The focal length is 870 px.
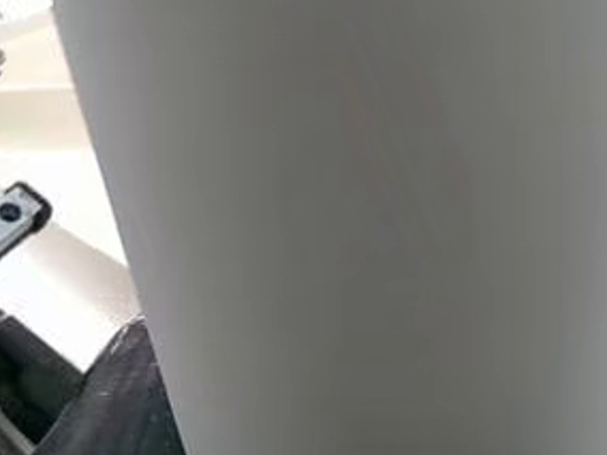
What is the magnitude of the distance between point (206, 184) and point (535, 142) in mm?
20

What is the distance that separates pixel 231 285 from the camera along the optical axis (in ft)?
0.175

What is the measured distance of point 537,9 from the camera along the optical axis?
0.049 m

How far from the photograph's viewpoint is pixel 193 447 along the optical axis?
0.061 meters

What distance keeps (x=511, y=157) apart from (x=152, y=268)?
0.078 feet

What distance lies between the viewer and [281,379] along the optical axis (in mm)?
54

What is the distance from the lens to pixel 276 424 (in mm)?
55

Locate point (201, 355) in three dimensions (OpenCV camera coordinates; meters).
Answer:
(-0.007, 0.008, 0.056)

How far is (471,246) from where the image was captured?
50 millimetres

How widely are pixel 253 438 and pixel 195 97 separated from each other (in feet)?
0.073

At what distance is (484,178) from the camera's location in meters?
0.050

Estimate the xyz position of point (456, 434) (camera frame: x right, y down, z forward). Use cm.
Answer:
(0.9, 1.3, 5.3)

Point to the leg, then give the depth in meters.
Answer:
(358, 144), 0.049 meters

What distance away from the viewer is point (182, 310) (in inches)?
2.20
